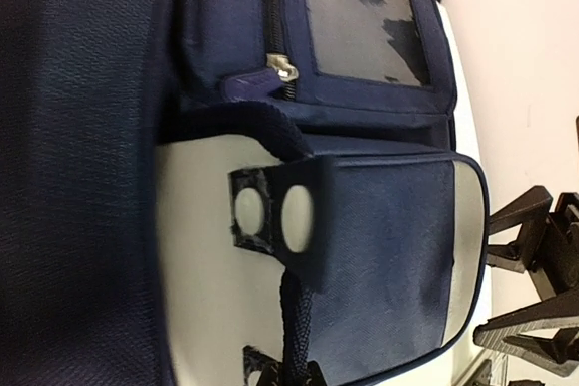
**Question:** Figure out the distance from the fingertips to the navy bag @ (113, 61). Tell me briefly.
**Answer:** About 4.3 inches.

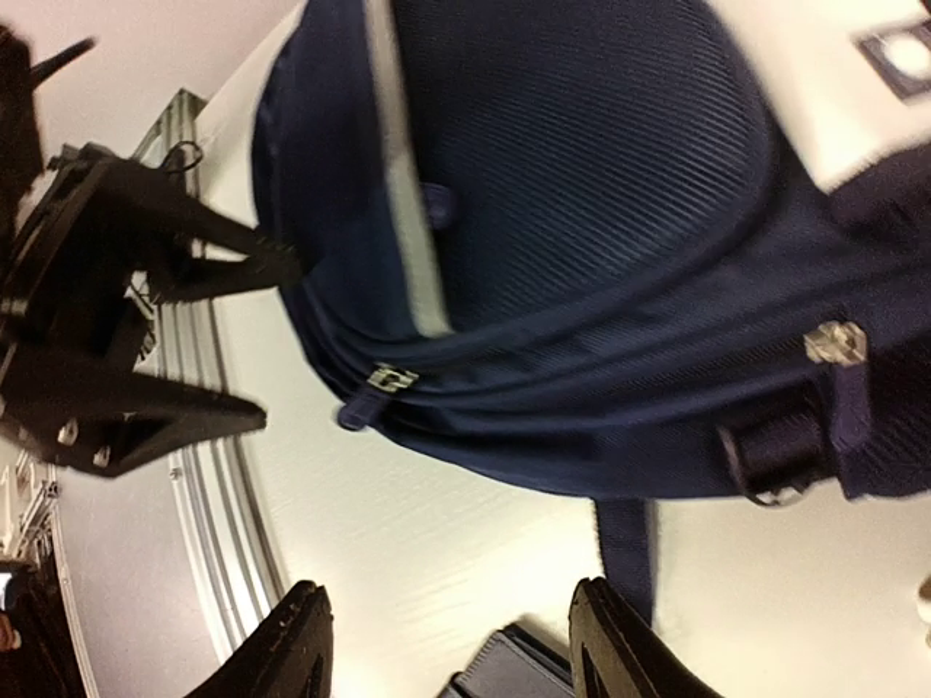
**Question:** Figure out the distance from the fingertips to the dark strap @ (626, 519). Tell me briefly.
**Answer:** About 5.0 inches.

